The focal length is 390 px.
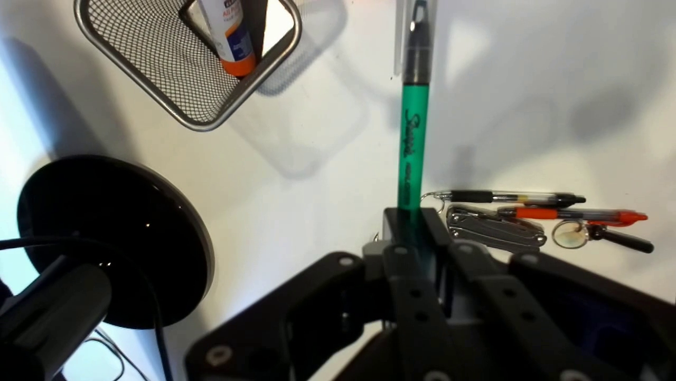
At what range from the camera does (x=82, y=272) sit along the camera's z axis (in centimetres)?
33.5

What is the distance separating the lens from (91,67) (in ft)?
1.085

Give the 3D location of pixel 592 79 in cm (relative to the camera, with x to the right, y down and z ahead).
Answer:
(21.1, -9.5, 32.4)

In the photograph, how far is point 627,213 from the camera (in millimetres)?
374

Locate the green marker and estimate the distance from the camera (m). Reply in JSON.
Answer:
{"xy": [413, 138], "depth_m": 0.154}

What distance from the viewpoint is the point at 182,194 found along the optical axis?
382mm

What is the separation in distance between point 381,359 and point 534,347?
3.1 centimetres

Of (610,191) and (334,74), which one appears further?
(610,191)

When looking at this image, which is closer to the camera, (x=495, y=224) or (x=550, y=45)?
(x=550, y=45)

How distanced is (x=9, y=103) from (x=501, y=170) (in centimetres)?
44.9

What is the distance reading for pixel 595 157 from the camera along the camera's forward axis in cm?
35.4

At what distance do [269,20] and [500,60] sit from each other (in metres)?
0.192

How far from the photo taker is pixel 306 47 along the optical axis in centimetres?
32.0

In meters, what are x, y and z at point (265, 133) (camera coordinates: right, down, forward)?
(-0.068, -0.054, 0.353)

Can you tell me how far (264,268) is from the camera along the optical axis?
0.417m

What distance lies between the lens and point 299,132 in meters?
0.351

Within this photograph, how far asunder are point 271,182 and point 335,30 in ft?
0.489

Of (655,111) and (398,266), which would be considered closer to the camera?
(398,266)
